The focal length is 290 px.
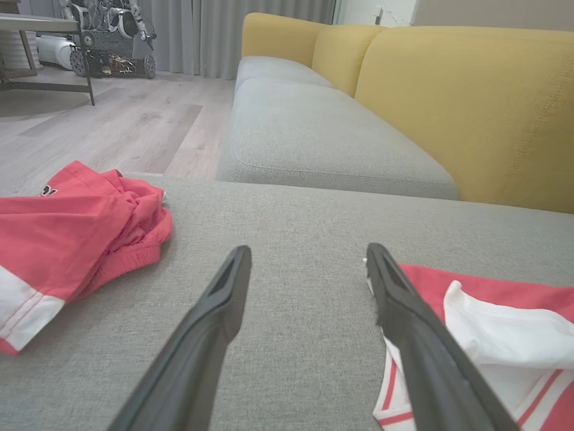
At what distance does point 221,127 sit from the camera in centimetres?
191.4

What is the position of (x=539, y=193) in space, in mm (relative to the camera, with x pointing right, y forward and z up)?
(576, 618, 51)

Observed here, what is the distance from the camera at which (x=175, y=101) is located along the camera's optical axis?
2.299 meters

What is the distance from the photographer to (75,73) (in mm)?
2695

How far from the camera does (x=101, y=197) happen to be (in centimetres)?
22.6

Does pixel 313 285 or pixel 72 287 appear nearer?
pixel 72 287

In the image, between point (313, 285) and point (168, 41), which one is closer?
point (313, 285)

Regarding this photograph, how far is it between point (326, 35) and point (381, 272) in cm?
252.9

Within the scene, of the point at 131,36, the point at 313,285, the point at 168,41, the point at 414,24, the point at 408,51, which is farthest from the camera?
the point at 168,41

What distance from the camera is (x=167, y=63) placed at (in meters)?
3.374

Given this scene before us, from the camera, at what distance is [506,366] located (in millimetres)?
193

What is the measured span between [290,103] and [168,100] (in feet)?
5.571

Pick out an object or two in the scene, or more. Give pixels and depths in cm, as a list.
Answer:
- wooden floor (74,131): 152.8 cm

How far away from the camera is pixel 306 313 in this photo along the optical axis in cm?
23.0

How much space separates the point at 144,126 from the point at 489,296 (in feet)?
6.142

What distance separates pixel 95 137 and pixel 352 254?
1.630 meters

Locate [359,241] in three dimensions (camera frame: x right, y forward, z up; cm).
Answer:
(8.1, 31.8, -2.9)

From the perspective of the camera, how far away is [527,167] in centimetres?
59.1
